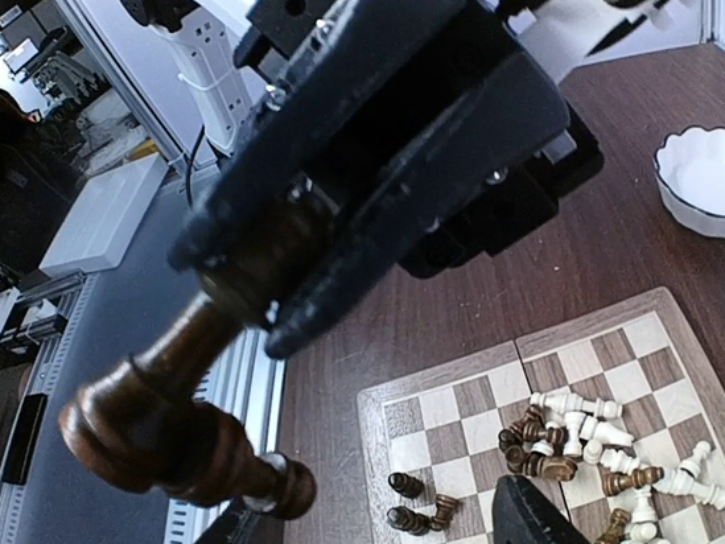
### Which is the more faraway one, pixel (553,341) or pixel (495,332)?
pixel (495,332)

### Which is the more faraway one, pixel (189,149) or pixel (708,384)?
pixel (189,149)

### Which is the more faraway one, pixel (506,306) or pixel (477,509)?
pixel (506,306)

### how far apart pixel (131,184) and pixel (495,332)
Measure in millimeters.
773

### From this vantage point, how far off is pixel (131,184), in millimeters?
827

